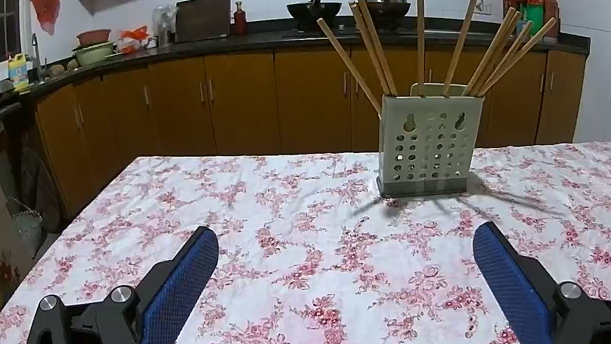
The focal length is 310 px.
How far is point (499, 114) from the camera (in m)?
1.643
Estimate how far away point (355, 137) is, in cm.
165.5
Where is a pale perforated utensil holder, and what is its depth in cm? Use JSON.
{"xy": [428, 135], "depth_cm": 38.8}
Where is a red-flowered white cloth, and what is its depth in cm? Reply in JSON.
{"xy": [348, 322], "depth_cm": 23.2}
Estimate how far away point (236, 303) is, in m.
0.245
